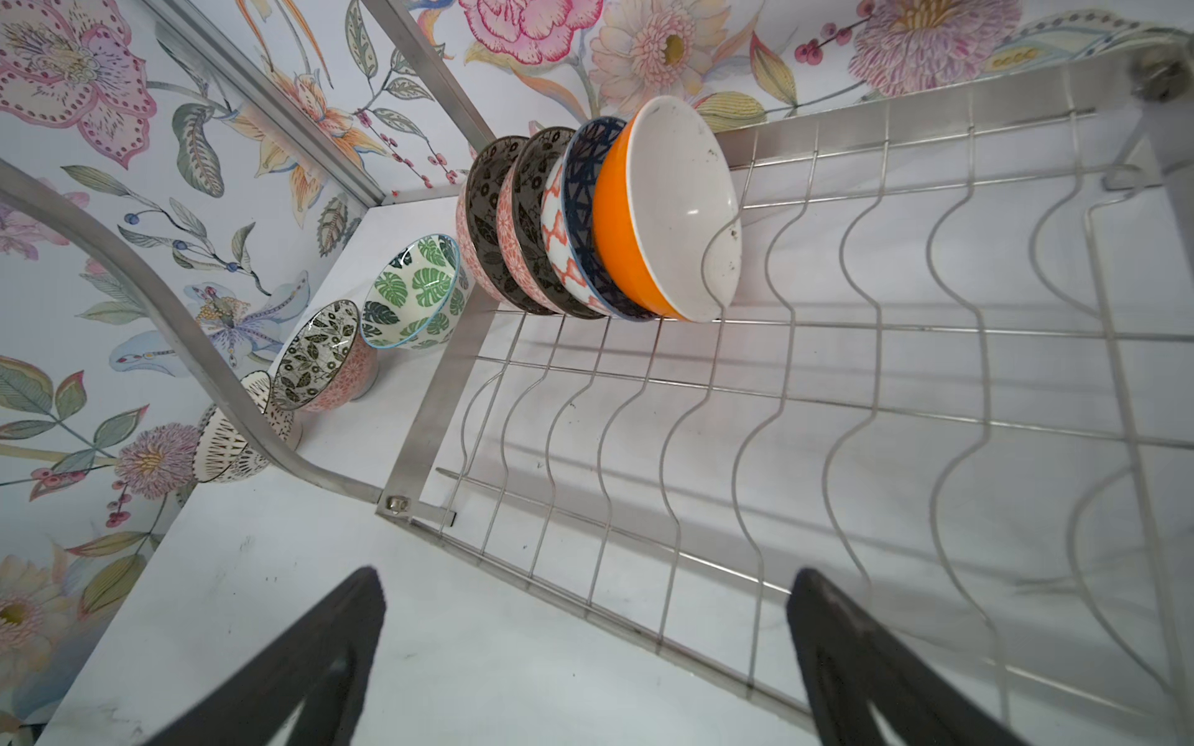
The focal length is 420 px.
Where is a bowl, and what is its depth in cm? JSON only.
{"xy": [661, 161], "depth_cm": 24.0}
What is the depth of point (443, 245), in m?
0.422
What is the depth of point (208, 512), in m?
0.484
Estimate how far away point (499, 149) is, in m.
0.268
